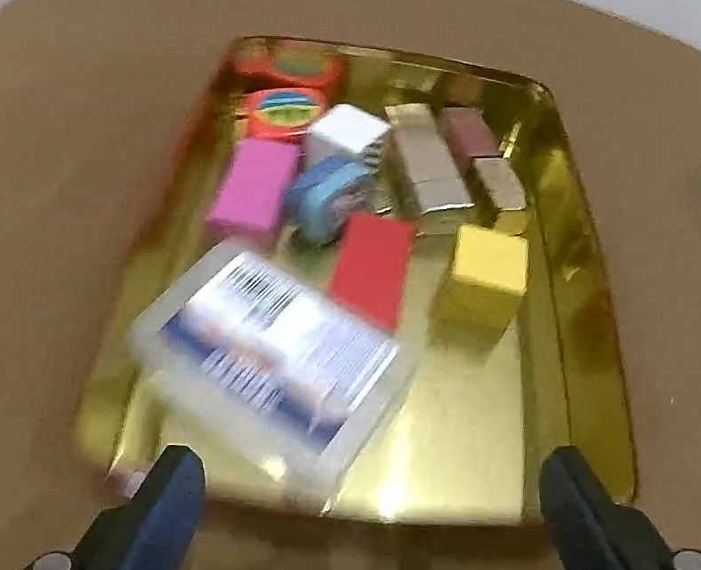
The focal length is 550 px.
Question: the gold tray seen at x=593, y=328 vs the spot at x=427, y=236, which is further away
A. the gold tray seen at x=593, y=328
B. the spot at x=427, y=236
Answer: B

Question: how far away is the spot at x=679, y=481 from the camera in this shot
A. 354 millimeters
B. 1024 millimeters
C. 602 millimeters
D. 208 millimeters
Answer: D

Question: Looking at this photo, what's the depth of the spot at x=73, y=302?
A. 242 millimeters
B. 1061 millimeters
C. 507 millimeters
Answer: A

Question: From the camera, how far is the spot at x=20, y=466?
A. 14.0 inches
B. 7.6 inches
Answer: B

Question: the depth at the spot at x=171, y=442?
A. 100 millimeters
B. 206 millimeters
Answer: B

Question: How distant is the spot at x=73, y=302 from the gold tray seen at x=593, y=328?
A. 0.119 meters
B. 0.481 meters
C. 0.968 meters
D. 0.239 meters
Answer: D

